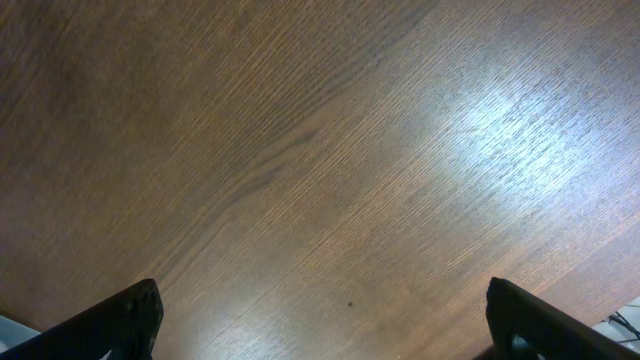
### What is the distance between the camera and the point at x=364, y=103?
Approximately 246 mm.

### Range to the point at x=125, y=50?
Approximately 220 mm.

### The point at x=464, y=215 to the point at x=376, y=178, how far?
Approximately 92 mm.

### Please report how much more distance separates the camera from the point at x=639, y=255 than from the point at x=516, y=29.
Approximately 89 mm.

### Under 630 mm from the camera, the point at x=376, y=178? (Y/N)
Y.

